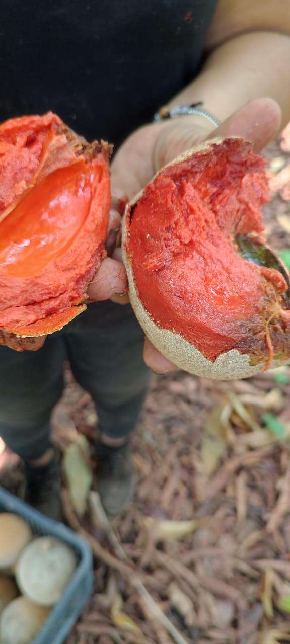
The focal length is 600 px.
### Please check if the whole unopened fruit at (x=45, y=570)'s width goes beyond 0.07 m.
A: No
B: Yes
B

### Tell me the width of the black boot at (x=115, y=478) in the real world. A rough figure will do.
0.1 m

### Which of the whole unopened fruit at (x=45, y=570) and the black boot at (x=115, y=478) is the camera farther from?
A: the black boot
B: the whole unopened fruit
A

